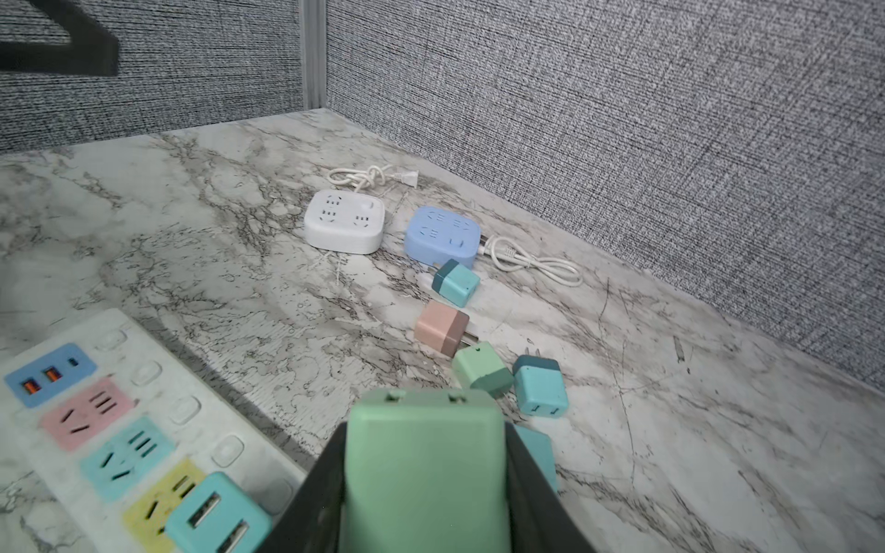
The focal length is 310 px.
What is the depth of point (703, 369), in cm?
37.5
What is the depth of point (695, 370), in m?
0.370
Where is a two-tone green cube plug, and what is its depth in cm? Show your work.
Position in the image: (542, 398)
Endpoints: (514, 386), (562, 380)
Size in pixels = sqrt((562 - 514)^2 + (386 - 380)^2) = 48 px
Actual size: about 4.5 cm
Distance = focal length * actual size / size in pixels = 310 * 4.5 / 48 = 29.1 cm
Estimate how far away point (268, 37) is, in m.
0.662
